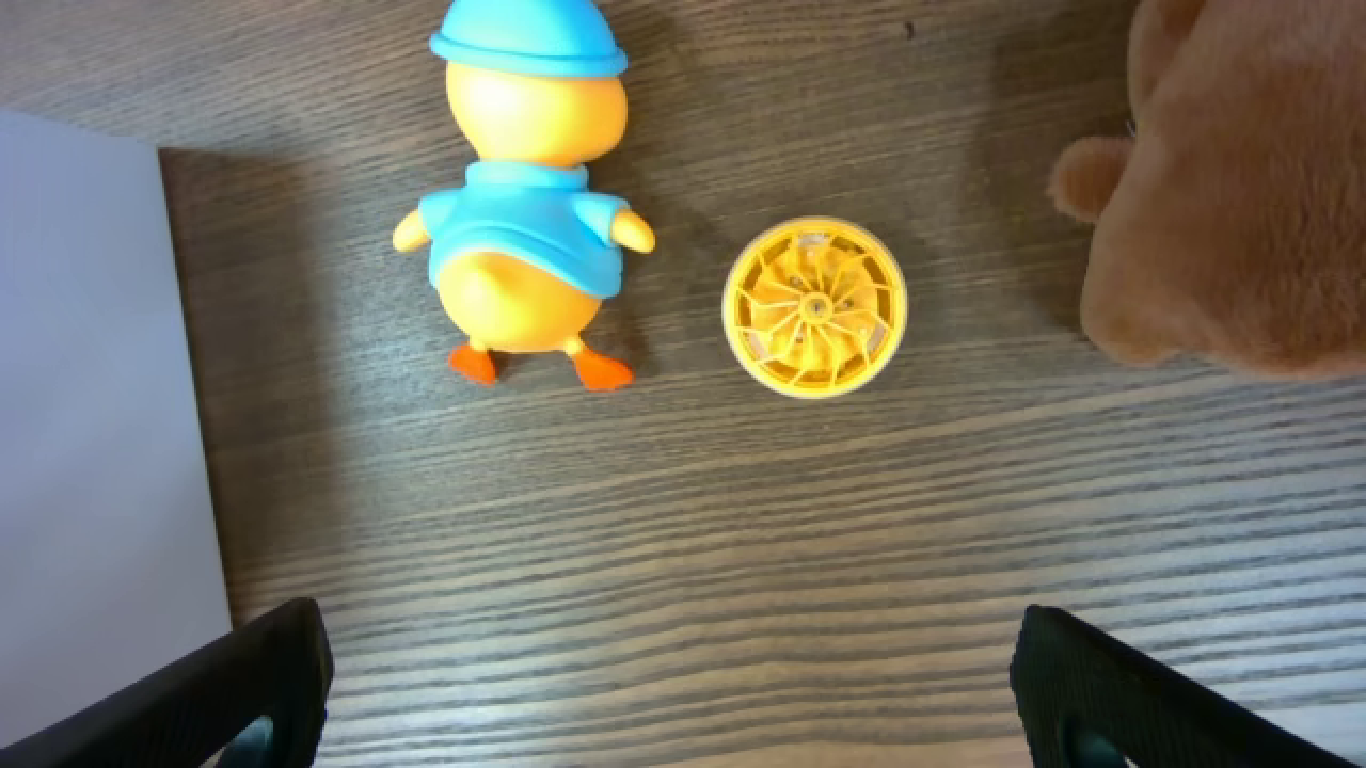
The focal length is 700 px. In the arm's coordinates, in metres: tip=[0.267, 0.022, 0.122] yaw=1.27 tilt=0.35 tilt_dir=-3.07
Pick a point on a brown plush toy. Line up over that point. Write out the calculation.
Brown plush toy: pixel (1221, 201)
Going straight down, the gripper lands at: (732, 445)
Error right in the picture ≈ 0.108 m
Error up in the picture ≈ 0.069 m
Picture right, in the arm's axes = (cos(yaw), sin(yaw)) = (cos(1.27), sin(1.27)) = (0.296, 0.955)
Picture up, in the arm's axes = (-sin(yaw), cos(yaw)) = (-0.955, 0.296)
Move = error right × picture right + error up × picture up = 0.108 × (0.296, 0.955) + 0.069 × (-0.955, 0.296) = (-0.034, 0.124) m
Goal = tip + move = (0.267, 0.022) + (-0.034, 0.124) = (0.233, 0.146) m
Distance to move = √((-0.034)² + 0.124²) = 0.129 m
Lined up to begin with (within 0.02 m)? 0.129 ≥ 0.02, so no
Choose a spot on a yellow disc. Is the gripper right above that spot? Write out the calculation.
Yellow disc: pixel (814, 310)
Going straight down, the gripper lands at: (732, 445)
Error right in the picture ≈ 0.024 m
Error up in the picture ≈ 0.045 m
Picture right, in the arm's axes = (cos(yaw), sin(yaw)) = (cos(1.27), sin(1.27)) = (0.296, 0.955)
Picture up, in the arm's axes = (-sin(yaw), cos(yaw)) = (-0.955, 0.296)
Move = error right × picture right + error up × picture up = 0.024 × (0.296, 0.955) + 0.045 × (-0.955, 0.296) = (-0.036, 0.036) m
Goal = tip + move = (0.267, 0.022) + (-0.036, 0.036) = (0.231, 0.058) m
Distance to move = √((-0.036)² + 0.036²) = 0.051 m
Lined up (within 0.02 m)? 0.051 ≥ 0.02, so no
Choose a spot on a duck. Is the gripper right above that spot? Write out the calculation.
Duck: pixel (528, 235)
Going straight down, the gripper lands at: (732, 445)
Error right in the picture ≈ -0.053 m
Error up in the picture ≈ 0.064 m
Picture right, in the arm's axes = (cos(yaw), sin(yaw)) = (cos(1.27), sin(1.27)) = (0.296, 0.955)
Picture up, in the arm's axes = (-sin(yaw), cos(yaw)) = (-0.955, 0.296)
Move = error right × picture right + error up × picture up = -0.053 × (0.296, 0.955) + 0.064 × (-0.955, 0.296) = (-0.077, -0.032) m
Goal = tip + move = (0.267, 0.022) + (-0.077, -0.032) = (0.190, -0.010) m
Distance to move = √((-0.077)² + (-0.032)²) = 0.083 m
Lined up (within 0.02 m)? 0.083 ≥ 0.02, so no
